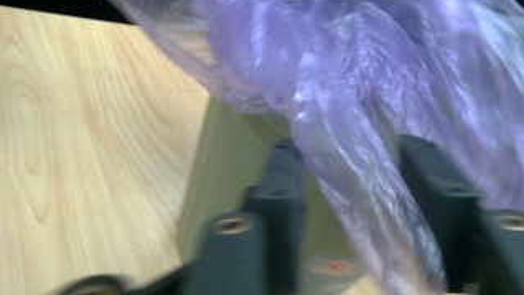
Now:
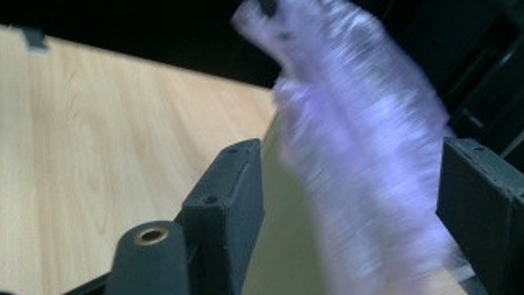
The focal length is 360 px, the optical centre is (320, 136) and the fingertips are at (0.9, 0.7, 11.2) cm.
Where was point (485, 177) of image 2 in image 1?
[420, 172]
